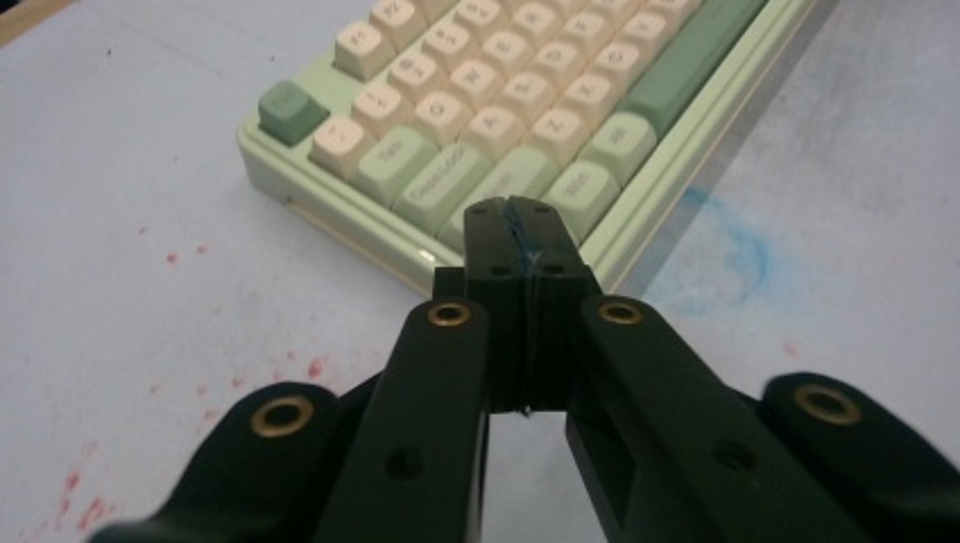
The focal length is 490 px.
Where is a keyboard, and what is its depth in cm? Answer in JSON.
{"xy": [562, 102], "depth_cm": 16.4}
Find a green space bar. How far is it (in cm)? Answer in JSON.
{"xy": [657, 98], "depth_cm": 15.9}
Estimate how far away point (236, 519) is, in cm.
4.8
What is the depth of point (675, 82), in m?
0.162
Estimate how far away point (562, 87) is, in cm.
17.0
